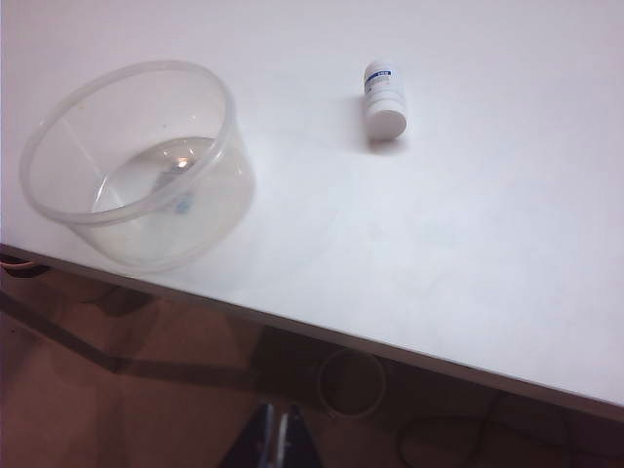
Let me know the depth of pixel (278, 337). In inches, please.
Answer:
44.1
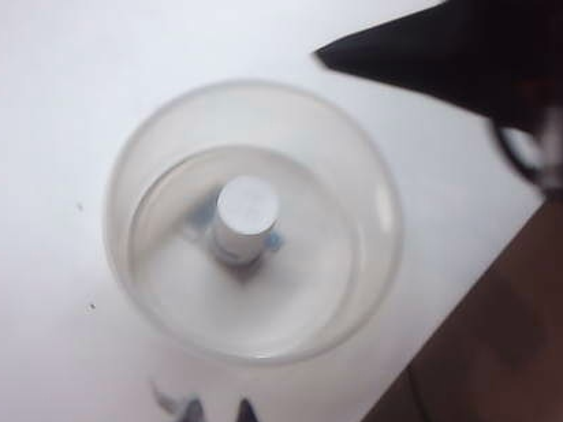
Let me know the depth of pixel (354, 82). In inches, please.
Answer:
17.3
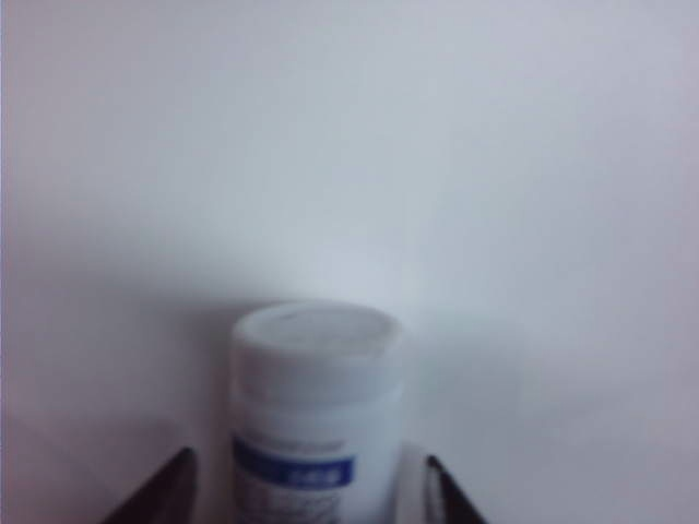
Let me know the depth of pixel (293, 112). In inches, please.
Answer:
4.1
